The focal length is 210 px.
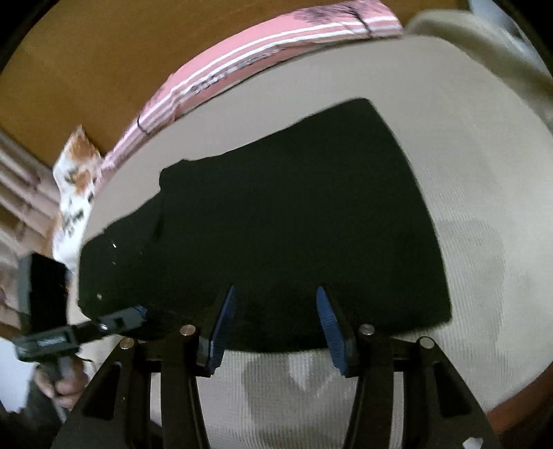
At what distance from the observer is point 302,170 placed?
7.09 inches

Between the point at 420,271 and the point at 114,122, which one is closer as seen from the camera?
the point at 420,271

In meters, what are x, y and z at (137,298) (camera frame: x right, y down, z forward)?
(-0.165, 0.077, 0.211)

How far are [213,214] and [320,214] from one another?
11.0 centimetres

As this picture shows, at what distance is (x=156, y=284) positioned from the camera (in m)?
0.204

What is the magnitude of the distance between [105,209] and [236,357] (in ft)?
1.860

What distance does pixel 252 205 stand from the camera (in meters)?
0.187

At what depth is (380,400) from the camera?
3.9 cm

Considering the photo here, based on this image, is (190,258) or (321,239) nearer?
(321,239)

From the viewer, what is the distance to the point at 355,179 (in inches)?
6.08

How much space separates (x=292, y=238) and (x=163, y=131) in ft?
1.643

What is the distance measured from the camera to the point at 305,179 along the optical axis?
159 millimetres

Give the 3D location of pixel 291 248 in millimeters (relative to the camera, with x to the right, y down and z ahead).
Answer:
(11, 9, 140)

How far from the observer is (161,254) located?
0.711ft

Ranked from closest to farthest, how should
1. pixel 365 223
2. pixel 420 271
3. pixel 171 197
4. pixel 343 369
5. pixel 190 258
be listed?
pixel 343 369, pixel 420 271, pixel 365 223, pixel 190 258, pixel 171 197

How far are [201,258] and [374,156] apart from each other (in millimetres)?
175

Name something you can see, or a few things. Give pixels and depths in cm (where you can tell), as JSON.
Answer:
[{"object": "pink striped pillow", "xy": [242, 66], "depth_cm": 32.6}, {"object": "bed", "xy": [467, 180]}]

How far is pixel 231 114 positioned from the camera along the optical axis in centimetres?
31.2
